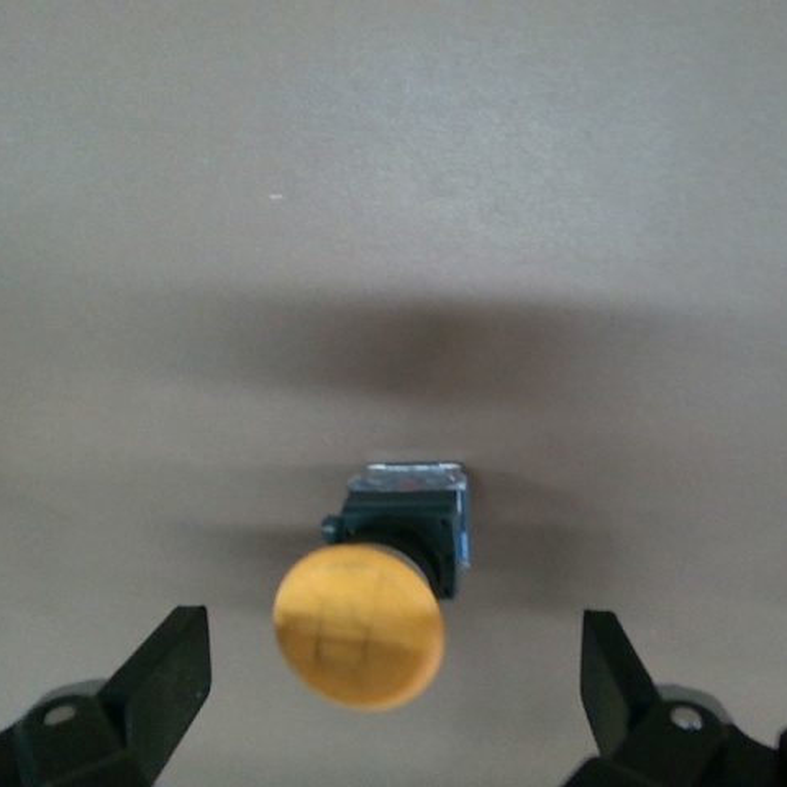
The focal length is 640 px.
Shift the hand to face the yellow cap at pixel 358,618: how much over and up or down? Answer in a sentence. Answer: Translate 0.008 metres left and 0.015 metres up.
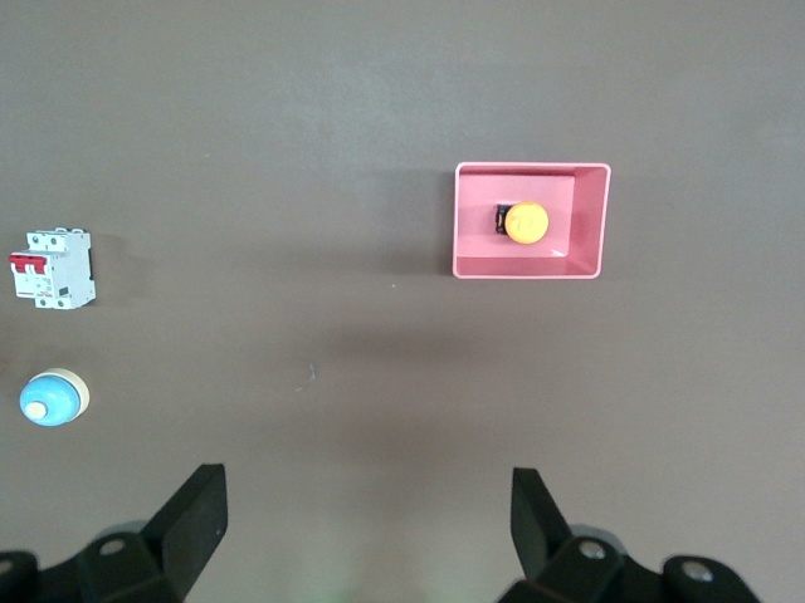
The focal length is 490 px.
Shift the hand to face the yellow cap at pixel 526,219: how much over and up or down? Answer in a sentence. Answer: Translate 0.124 metres right and 0.104 metres up.
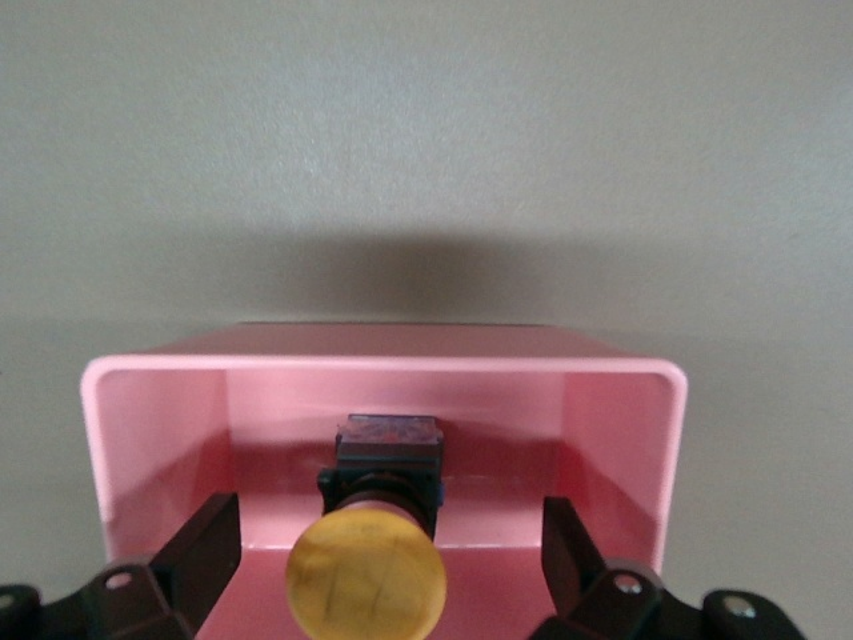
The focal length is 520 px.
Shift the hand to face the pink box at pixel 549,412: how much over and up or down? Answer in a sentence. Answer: Translate 0.058 metres right and 0.020 metres up.
